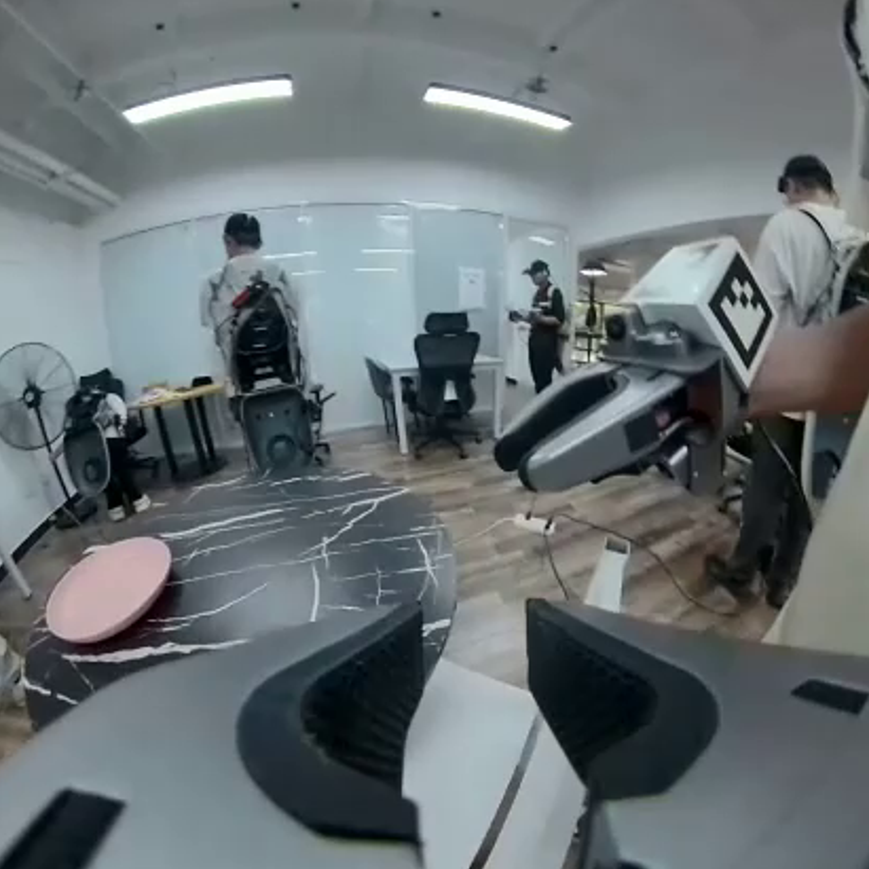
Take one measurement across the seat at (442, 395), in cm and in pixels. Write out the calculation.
Actual size ~ 44.8 cm
Edges: (417, 395), (474, 395)
Size in pixels = 474 - 417 = 57 px
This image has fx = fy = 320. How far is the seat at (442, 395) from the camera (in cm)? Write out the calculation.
Distance = focal length * actual size / size in pixels = 320 * 44.8 / 57 = 251.5 cm
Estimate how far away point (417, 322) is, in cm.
318.6
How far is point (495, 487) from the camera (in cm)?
208.6
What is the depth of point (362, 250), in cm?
274.0
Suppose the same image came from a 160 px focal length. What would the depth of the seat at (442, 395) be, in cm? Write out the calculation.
Distance = focal length * actual size / size in pixels = 160 * 44.8 / 57 = 125.8 cm
